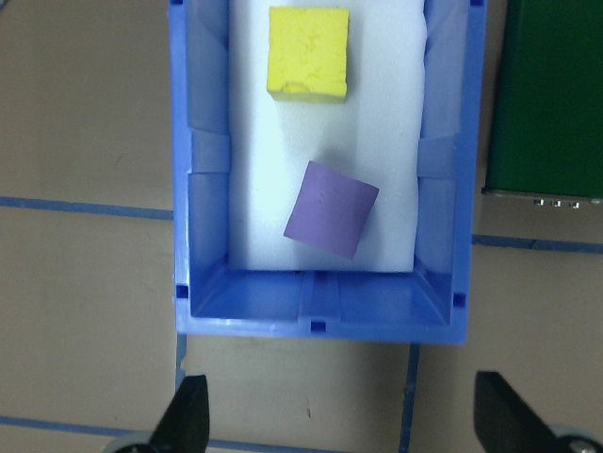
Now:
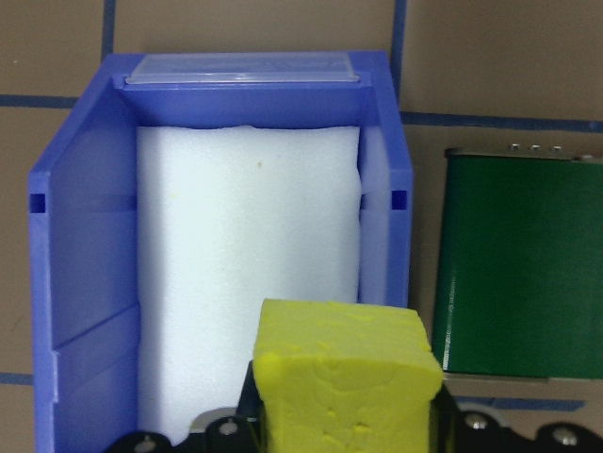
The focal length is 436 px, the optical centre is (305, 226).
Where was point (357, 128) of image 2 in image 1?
out of view
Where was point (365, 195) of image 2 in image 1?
[430, 37]
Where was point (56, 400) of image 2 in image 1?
[190, 171]
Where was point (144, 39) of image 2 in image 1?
out of view
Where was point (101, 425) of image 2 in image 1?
[208, 218]
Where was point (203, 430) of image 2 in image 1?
on the gripper
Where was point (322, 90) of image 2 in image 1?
out of view
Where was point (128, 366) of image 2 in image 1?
[223, 184]
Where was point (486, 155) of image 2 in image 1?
out of view
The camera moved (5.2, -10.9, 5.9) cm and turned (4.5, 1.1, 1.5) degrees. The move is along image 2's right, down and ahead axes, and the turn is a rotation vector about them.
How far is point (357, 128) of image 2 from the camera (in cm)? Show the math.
Match in image 1: out of view, so can't triangulate
Depth by eye: about 33.2 cm
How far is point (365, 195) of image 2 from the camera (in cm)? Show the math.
Match in image 1: (430, 37)
Lens distortion: small
Corrected for the turn = (430, 37) rotated by (-4.5, -1.1, -1.5) degrees = (413, 74)
Parallax in y = 74 - 195 = -121 px
Pixels from centre = 74 - 226 = -152 px
Depth = (focal length * move down - pixels from centre * move ahead) / parallax = (436 * (-10.9) - (-152) * 5.9) / (-121) = (-4752.4 - (-896.8)) / (-121) = -3855.6 / (-121) = 31.9 cm
